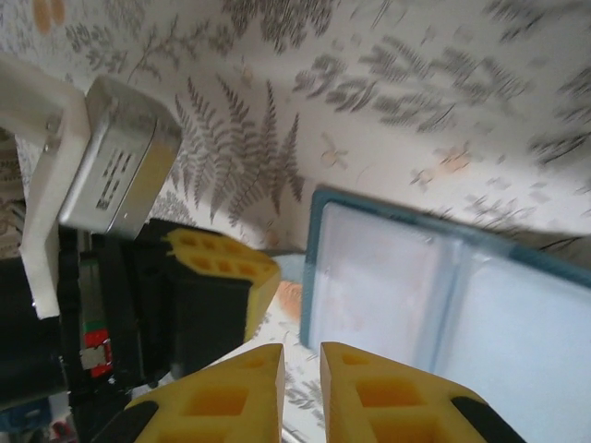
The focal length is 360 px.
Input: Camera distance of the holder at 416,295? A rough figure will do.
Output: approx. 169mm
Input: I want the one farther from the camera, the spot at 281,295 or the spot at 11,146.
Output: the spot at 11,146
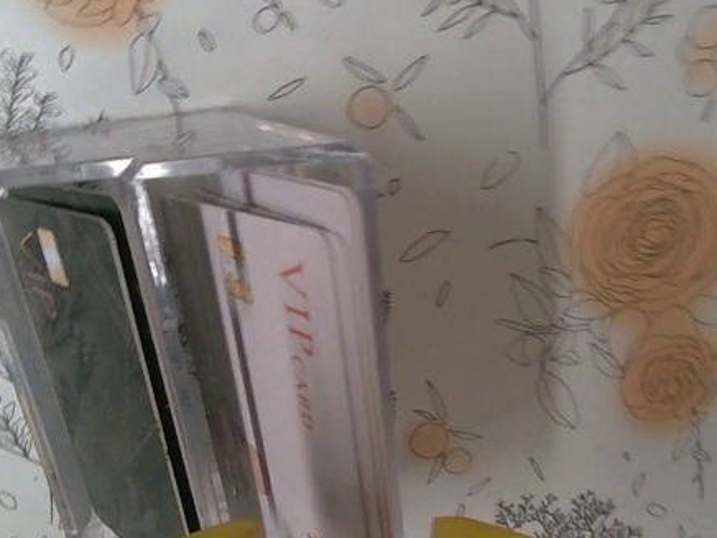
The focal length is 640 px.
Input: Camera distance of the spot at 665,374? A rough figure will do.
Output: approx. 174mm
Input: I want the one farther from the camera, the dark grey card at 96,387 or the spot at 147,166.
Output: the dark grey card at 96,387
